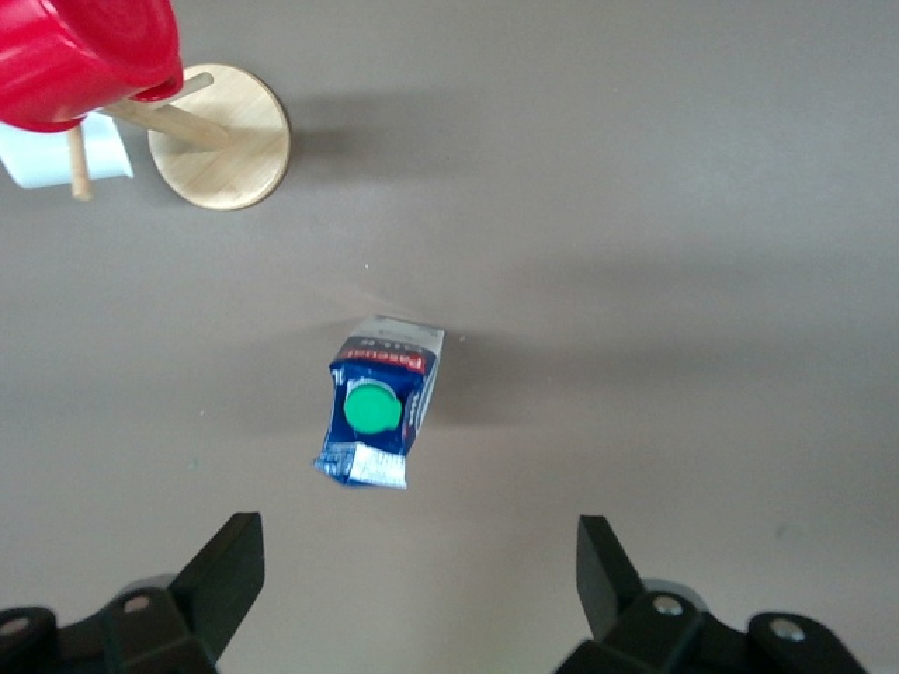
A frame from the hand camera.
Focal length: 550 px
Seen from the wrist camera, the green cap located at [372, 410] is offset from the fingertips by 1.6 in left.
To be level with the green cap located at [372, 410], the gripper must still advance 7.1 in.
